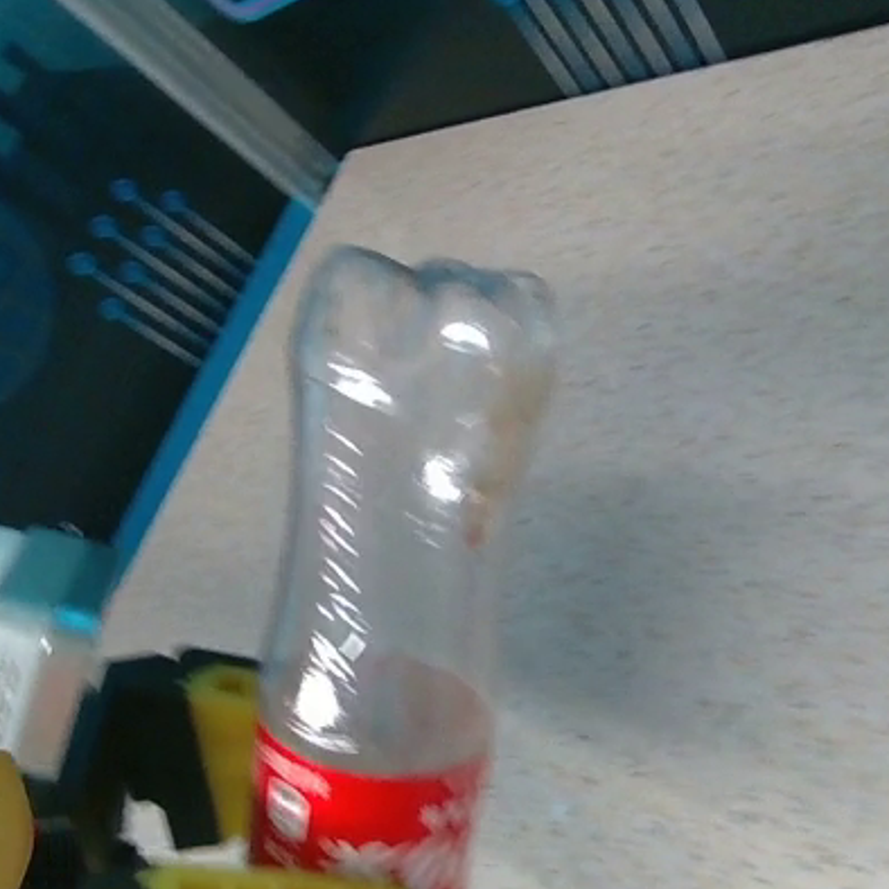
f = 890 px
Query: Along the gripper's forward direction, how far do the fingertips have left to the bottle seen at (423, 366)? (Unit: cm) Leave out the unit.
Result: 11.8
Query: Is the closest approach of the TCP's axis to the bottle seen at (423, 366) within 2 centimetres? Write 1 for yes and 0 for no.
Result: 1
